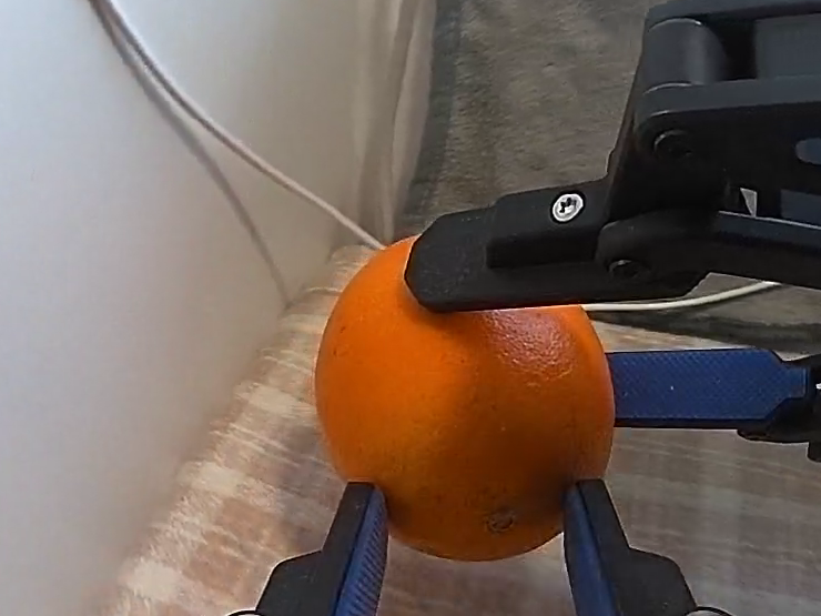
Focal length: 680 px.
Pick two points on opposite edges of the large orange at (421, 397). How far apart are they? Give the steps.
Physical size ≈ 6.2 cm
Edges: (317, 355), (602, 470)
Apparent size = √((602 - 317)² + (470 - 355)²) = 307 px
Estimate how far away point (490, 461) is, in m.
0.118
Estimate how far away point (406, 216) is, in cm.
29.7
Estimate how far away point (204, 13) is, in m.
0.153
